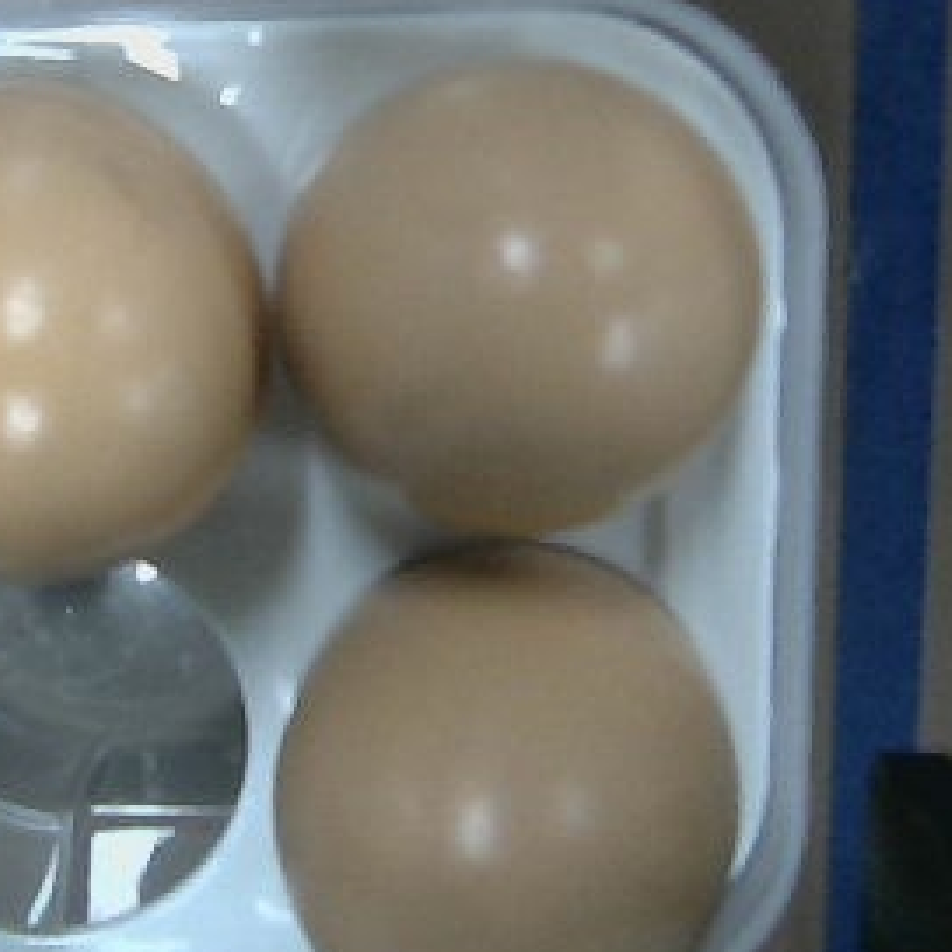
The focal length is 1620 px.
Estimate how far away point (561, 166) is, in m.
0.134
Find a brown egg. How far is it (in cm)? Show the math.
Pixel: (505, 768)
Edges: (278, 803), (736, 803)
Apparent span = 736 - 278 = 458 px
Actual span ≈ 4.2 cm
Depth = focal length × actual span / apparent span = 1620 × 4.2 / 458 = 14.9 cm
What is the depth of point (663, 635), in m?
0.152
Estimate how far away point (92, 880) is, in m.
0.173
